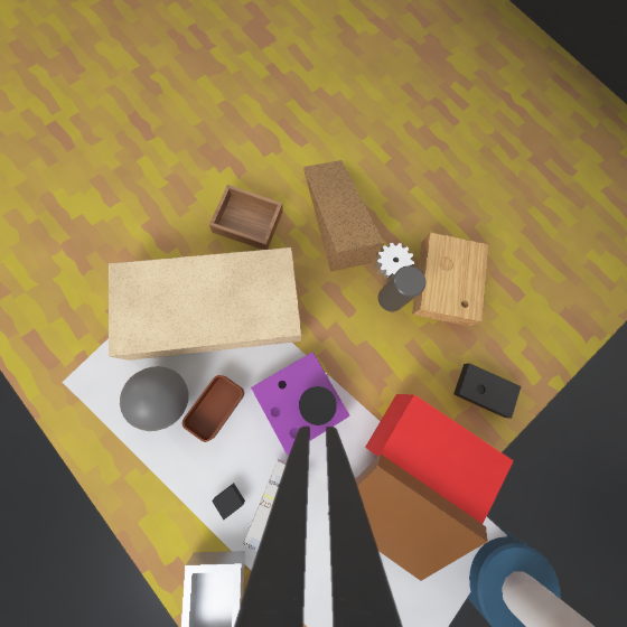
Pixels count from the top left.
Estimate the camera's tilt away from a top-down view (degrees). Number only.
13
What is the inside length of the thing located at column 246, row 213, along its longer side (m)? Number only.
0.07
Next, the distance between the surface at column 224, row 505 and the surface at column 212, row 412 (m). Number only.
0.10
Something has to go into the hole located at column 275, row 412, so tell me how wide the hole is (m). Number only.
0.01
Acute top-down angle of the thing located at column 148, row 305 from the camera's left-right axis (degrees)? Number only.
7
